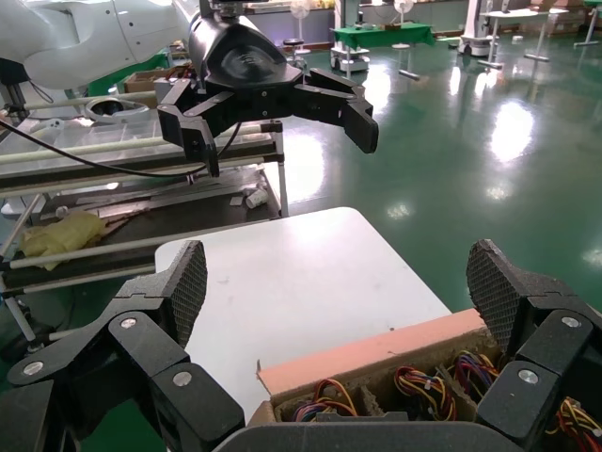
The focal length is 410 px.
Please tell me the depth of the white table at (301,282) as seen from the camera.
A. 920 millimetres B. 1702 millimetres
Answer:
A. 920 millimetres
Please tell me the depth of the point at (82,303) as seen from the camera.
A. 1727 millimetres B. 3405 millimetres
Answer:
A. 1727 millimetres
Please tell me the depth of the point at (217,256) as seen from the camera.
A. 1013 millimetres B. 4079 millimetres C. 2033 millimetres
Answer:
A. 1013 millimetres
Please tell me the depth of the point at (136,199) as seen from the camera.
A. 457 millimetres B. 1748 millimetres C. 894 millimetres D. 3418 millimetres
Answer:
B. 1748 millimetres
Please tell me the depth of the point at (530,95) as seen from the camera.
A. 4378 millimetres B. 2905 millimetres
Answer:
A. 4378 millimetres
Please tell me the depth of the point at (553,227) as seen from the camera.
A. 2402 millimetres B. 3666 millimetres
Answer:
A. 2402 millimetres
